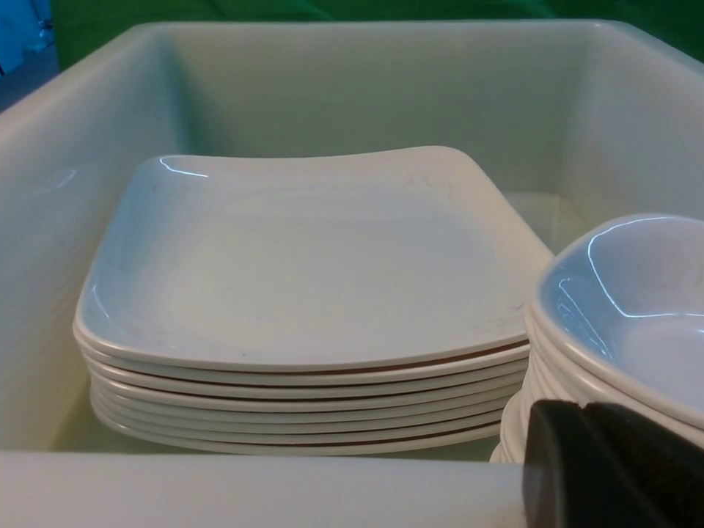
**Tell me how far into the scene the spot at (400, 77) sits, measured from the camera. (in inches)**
20.9 inches

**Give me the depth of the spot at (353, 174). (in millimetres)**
481 millimetres

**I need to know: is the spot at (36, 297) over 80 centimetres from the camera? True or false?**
false

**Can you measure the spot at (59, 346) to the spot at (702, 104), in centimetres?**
36.8 centimetres

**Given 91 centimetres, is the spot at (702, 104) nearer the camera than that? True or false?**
true

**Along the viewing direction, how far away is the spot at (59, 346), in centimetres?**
34.7 centimetres

